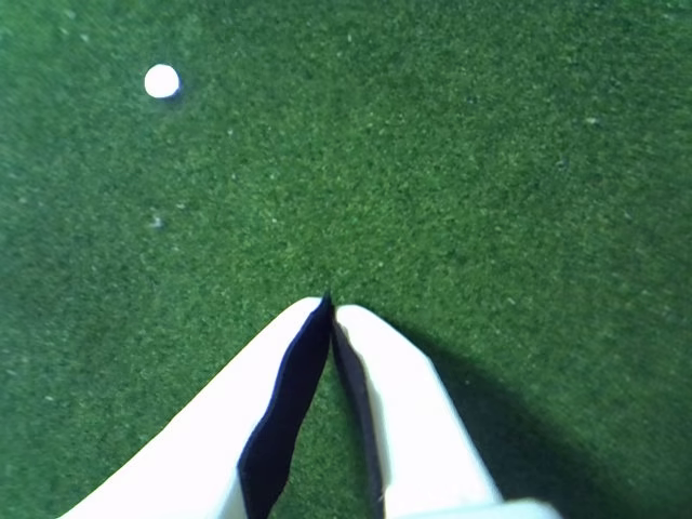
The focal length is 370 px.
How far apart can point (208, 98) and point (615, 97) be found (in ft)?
0.343

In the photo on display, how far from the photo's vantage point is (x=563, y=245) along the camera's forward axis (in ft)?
0.316

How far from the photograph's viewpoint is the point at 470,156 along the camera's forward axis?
0.097 meters

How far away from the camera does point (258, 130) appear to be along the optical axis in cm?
10.2

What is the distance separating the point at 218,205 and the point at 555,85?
0.092m

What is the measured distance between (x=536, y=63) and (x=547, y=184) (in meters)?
0.030

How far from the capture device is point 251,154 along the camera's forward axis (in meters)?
0.103

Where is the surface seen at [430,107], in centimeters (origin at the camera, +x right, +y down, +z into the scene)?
(3.0, -4.6, 9.7)

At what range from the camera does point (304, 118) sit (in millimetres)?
101

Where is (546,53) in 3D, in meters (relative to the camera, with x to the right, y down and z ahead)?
(0.057, -0.057, 0.093)

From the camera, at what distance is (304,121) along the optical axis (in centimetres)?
10.1

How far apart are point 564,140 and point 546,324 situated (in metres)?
0.047

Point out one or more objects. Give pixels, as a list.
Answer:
- ball [161, 81]

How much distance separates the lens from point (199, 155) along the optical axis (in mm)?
104

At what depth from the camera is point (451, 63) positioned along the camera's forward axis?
9.6cm
